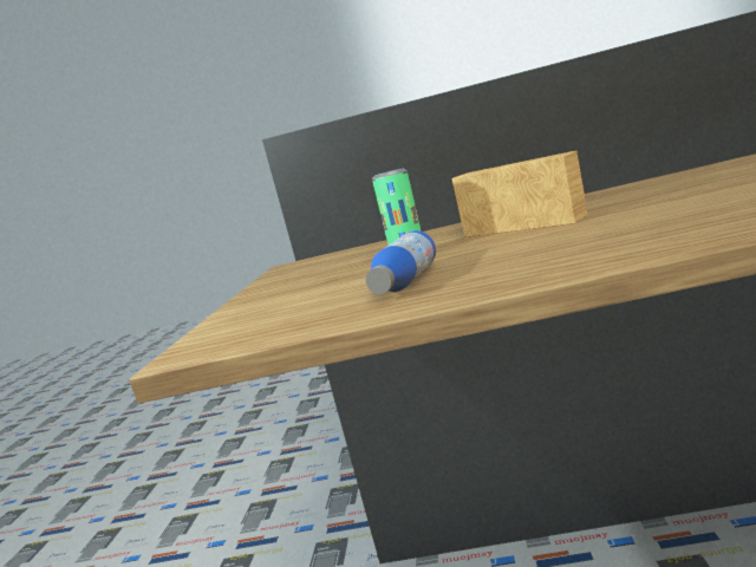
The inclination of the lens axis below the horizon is 11°.
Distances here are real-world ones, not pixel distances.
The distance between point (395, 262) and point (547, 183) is 31.7 centimeters.
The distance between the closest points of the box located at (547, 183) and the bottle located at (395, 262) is 18.2 centimeters.
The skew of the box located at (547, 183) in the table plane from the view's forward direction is 49°.
